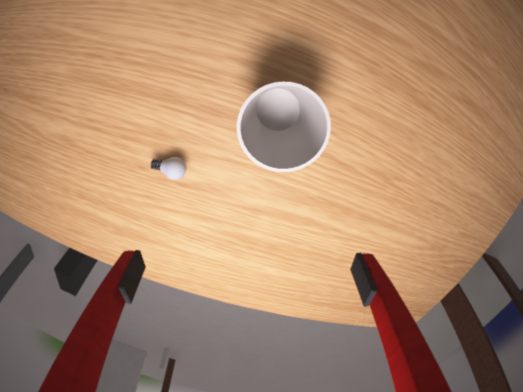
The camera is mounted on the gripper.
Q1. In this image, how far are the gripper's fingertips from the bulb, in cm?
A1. The gap is 23.4 cm.

